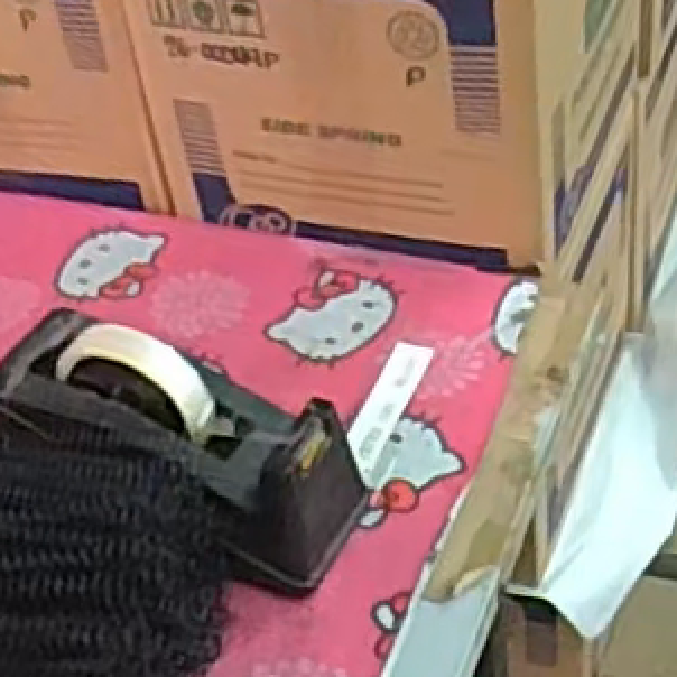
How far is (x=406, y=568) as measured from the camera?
2.360ft

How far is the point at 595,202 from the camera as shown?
1.015 metres

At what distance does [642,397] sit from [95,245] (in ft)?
1.791

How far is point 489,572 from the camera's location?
0.715 metres

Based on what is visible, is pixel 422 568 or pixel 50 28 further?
pixel 50 28

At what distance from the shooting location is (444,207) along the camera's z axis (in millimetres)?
874

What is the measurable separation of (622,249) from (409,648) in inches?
22.65

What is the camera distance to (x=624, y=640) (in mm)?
1363

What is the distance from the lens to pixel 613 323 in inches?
46.57

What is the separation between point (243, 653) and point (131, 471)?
111mm

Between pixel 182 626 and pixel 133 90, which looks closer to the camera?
pixel 182 626

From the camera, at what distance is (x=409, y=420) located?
80.2cm

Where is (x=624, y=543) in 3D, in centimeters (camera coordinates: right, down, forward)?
(24.7, 17.7, 114.5)

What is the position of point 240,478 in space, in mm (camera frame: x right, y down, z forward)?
(-51, 73, 694)

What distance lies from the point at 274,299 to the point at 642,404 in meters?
0.473

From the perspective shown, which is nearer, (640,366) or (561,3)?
(561,3)

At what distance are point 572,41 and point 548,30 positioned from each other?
5.6 centimetres

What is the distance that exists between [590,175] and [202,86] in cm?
30.1

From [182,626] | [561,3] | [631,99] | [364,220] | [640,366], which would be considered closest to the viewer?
[182,626]

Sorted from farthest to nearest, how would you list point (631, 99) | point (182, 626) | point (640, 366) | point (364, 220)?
point (640, 366) > point (631, 99) > point (364, 220) > point (182, 626)

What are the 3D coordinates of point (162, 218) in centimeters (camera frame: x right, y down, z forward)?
(-12.9, -8.8, 97.7)

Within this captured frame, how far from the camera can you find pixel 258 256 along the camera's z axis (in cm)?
93.2

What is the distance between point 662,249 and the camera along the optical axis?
1341mm
